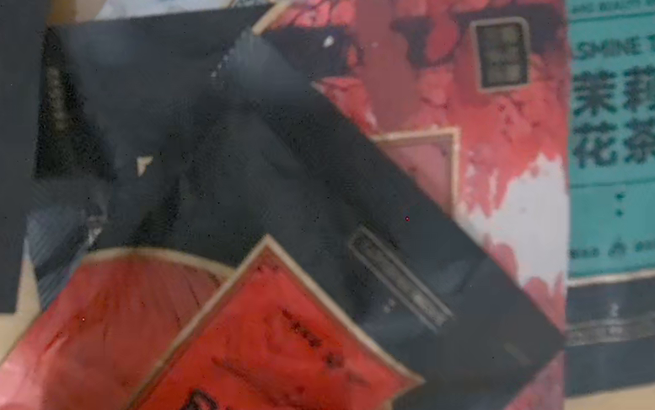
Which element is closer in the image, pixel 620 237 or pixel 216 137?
pixel 216 137

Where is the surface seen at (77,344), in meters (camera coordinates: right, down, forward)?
(-0.040, 0.021, 0.088)

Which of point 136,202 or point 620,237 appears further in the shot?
point 620,237

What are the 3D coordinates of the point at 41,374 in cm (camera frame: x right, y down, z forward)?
(-4.7, 2.6, 8.8)

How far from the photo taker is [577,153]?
107 mm

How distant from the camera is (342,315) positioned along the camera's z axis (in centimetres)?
9.3

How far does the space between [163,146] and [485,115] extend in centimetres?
5.2

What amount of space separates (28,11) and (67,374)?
0.057m

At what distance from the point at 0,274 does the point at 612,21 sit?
10.7 cm

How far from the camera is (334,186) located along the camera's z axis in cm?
9.1

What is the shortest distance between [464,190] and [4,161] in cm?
7.3

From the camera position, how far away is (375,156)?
92mm

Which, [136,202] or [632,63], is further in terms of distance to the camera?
[632,63]

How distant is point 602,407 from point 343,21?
0.269ft

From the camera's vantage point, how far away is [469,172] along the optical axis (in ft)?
0.322

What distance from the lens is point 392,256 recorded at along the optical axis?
0.307 ft

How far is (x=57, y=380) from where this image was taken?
0.088 m

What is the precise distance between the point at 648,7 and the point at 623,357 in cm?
5.7

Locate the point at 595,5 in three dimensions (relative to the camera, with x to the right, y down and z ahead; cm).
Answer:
(4.4, -3.2, 10.7)

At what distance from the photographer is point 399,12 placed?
0.095 metres

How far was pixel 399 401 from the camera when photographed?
0.323 ft
